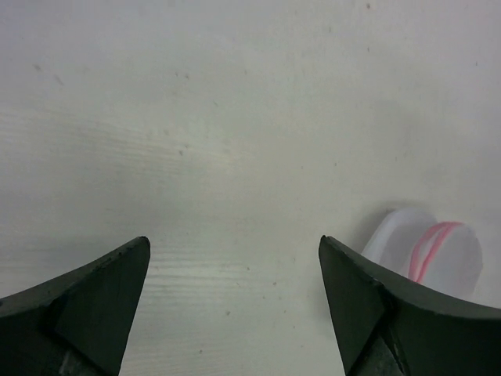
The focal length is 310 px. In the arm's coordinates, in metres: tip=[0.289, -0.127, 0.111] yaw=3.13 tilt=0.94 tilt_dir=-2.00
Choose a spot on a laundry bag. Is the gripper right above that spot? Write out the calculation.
Laundry bag: pixel (439, 250)
Spot straight below the gripper: (181, 221)
Offset right in the picture: about 0.231 m
Offset up in the picture: about -0.034 m
Picture right, in the arm's axes = (cos(yaw), sin(yaw)) = (cos(3.13), sin(3.13)) = (-1.000, 0.012)
Picture up, in the arm's axes = (-sin(yaw), cos(yaw)) = (-0.012, -1.000)
Move = offset right * picture right + offset up * picture up = 0.231 * (-1.000, 0.012) + (-0.034) * (-0.012, -1.000) = (-0.231, 0.037) m
Target = tip + move = (0.289, -0.127) + (-0.231, 0.037) = (0.058, -0.090) m
Length of the move = sqrt((-0.231)^2 + 0.037^2) = 0.234 m
Lined up (within 0.02 m)? 0.234 >= 0.02, so no
